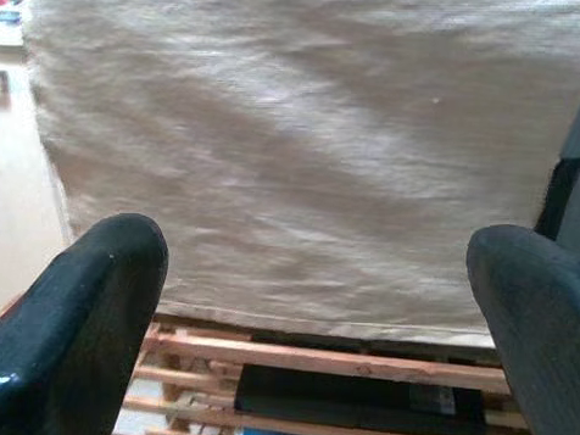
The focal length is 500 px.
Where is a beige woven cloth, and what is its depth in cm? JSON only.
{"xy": [328, 84], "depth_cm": 29.5}
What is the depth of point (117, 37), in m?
0.306
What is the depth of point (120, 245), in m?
0.081
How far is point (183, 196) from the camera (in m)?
0.351
